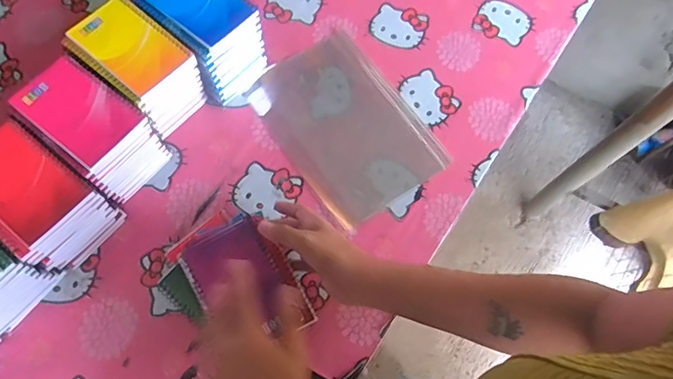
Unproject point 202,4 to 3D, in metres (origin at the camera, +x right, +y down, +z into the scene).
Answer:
(-0.162, -0.223, 0.577)

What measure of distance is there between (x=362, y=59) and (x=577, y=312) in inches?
16.92

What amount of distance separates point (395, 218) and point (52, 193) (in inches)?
15.22

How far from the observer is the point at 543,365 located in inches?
10.77

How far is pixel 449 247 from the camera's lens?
1.510 metres

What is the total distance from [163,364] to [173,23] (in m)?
0.394

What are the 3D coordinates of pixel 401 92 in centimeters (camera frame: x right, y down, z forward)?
(8.9, -13.3, 66.5)

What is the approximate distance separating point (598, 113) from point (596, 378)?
6.128ft

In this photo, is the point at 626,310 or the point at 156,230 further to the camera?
the point at 156,230

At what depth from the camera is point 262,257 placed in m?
0.514

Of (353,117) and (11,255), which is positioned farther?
(353,117)

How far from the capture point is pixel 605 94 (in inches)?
70.83

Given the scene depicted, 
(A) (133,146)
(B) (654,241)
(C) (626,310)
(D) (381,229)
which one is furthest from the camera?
(B) (654,241)

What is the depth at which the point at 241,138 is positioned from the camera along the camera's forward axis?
63.3 cm

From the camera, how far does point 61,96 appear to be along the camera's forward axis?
1.704 feet

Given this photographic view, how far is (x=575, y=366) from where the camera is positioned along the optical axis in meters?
0.262

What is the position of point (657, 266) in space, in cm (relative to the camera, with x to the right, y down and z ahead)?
(90.5, 21.9, 137.8)

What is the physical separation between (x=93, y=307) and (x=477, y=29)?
2.119ft

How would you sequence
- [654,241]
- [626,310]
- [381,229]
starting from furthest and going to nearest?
[654,241]
[381,229]
[626,310]

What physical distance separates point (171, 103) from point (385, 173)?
0.927ft

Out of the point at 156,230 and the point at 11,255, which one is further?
the point at 156,230

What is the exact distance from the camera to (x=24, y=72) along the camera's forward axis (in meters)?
0.652

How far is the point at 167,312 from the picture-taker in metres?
0.537
